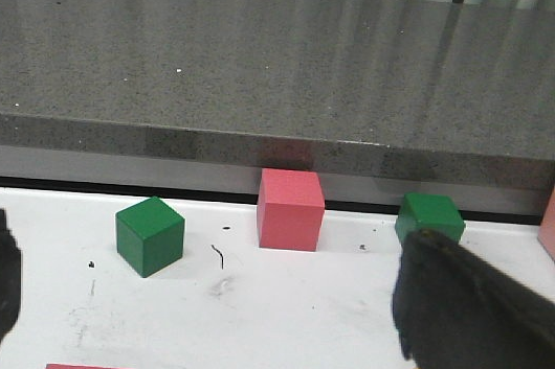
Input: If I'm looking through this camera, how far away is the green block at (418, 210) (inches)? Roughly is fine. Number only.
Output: 21
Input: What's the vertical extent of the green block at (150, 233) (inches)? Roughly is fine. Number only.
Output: 2
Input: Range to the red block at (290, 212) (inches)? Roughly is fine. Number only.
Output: 20
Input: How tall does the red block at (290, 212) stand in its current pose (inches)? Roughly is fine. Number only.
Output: 2
